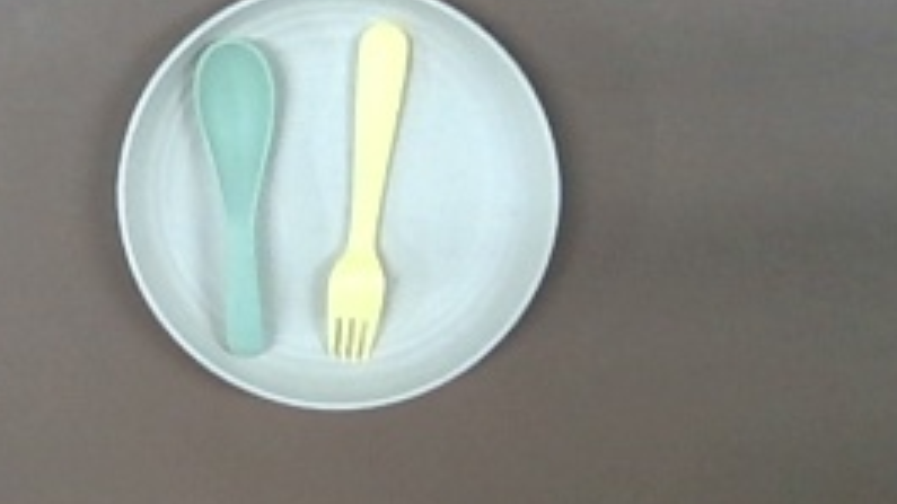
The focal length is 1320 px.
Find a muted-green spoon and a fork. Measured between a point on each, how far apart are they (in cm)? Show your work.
Muted-green spoon: at (235, 93), depth ≈ 59.7 cm
Fork: at (387, 52), depth ≈ 59.4 cm
Difference in the image plane ≈ 7.1 cm
Depth difference = 59.7 - 59.4 = 0.3 cm
Distance = sqrt(difference in the image plane^2 + depth difference^2) = sqrt(7.1^2 + 0.3^2) = 7.1 cm
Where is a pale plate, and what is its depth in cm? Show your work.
Position in the image: (475, 187)
Edge pixels: (120, 194), (560, 194)
Apparent size = 560 - 120 = 440 px
True size ≈ 20.1 cm
Depth = focal length * true size / apparent size = 1320 * 20.1 / 440 = 60.3 cm
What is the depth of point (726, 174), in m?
0.612
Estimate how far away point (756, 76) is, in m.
0.603
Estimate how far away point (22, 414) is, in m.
0.635
